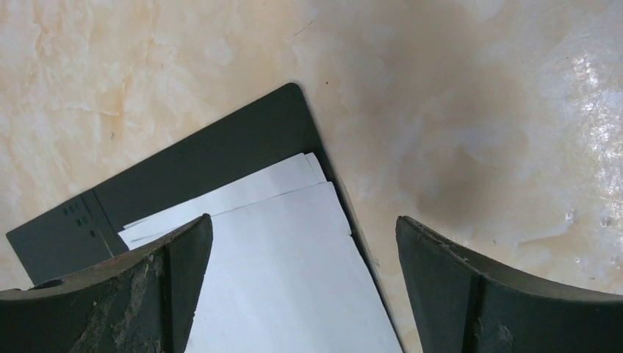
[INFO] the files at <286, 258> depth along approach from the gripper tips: 1.3 cm.
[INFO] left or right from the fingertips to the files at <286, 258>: Left.
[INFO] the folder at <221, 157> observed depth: 20.5 cm.
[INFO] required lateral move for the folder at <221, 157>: Left.
